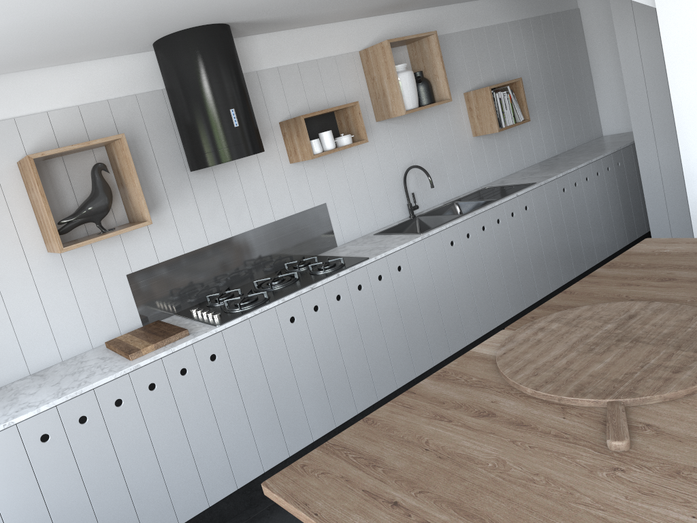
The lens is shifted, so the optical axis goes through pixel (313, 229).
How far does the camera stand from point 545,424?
1353mm

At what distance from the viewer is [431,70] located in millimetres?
4172

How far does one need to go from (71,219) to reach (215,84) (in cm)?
95

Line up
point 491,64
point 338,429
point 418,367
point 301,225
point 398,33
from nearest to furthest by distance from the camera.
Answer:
1. point 338,429
2. point 418,367
3. point 301,225
4. point 398,33
5. point 491,64

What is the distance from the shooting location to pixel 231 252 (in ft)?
11.5

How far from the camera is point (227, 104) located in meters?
3.03

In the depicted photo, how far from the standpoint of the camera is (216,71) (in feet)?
9.84

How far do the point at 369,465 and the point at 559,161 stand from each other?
4.11m

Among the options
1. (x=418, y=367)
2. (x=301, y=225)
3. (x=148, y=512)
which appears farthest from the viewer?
(x=301, y=225)

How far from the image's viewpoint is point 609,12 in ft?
17.4

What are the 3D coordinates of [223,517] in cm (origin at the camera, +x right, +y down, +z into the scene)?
(-42, 136, 283)

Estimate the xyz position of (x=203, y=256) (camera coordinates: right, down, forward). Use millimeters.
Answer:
(-620, 153, 3393)

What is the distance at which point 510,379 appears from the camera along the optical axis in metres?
1.56

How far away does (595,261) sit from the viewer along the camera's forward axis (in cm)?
458

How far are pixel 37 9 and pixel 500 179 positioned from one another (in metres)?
3.70

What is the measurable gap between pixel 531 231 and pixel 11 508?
11.2ft

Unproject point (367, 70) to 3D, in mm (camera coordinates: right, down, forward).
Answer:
(355, -1065, 4035)

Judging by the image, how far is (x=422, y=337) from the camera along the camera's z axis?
11.7 ft

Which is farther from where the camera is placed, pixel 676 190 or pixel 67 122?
pixel 676 190

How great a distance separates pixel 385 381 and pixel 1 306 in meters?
2.02

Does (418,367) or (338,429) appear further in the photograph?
(418,367)

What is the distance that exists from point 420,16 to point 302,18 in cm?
126

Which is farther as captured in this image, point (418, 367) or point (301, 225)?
point (301, 225)
